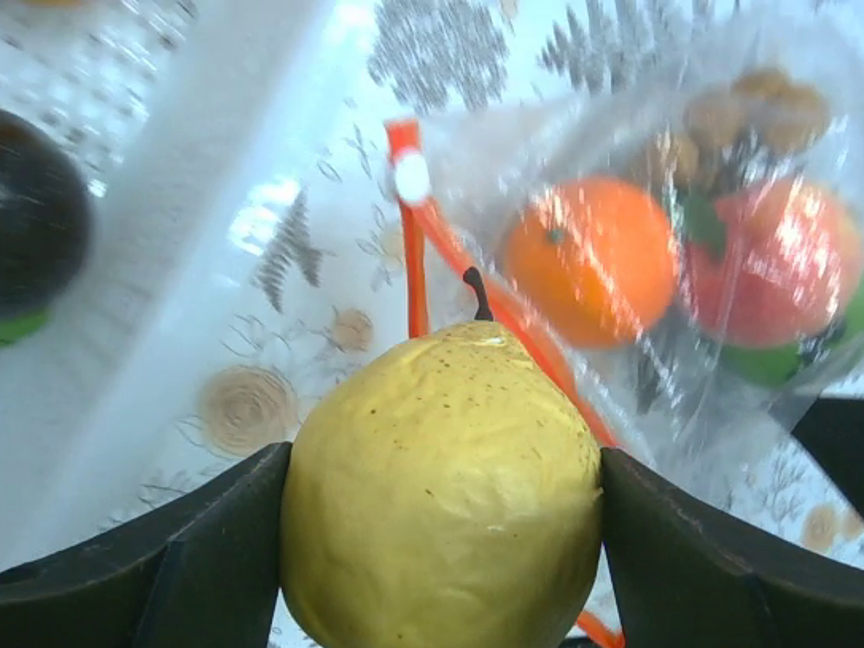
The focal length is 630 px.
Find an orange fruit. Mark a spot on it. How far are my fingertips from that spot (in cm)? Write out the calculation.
Where the fingertips would meet: pixel (444, 463), depth: about 14.9 cm
Orange fruit: pixel (592, 250), depth: about 25.2 cm
Forward = object depth - fingertip depth = 25.2 - 14.9 = 10.3 cm
Right of the fingertips: about 5.9 cm
Down from the fingertips: about -7.3 cm
Total distance = sqrt(forward^2 + right^2 + down^2) = sqrt(10.3^2 + 5.9^2 + (-7.3)^2) = 13.9 cm
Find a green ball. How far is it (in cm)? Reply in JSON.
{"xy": [772, 366], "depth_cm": 29.3}
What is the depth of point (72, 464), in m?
0.237
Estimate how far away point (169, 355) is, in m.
0.247
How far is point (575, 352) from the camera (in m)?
0.279
